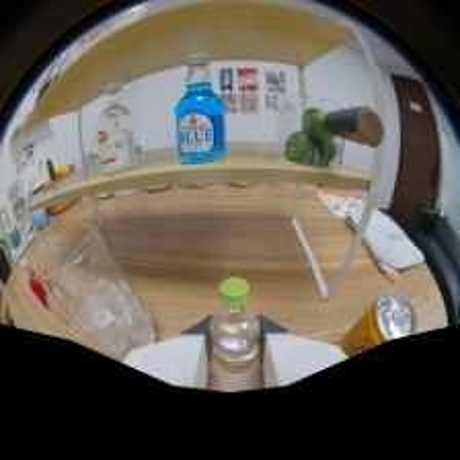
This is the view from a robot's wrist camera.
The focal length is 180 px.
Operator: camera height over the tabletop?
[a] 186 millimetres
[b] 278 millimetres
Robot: a
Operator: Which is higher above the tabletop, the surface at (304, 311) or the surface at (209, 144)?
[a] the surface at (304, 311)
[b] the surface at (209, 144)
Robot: b
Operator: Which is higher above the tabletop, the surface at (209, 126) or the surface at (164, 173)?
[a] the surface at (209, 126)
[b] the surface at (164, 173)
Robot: a
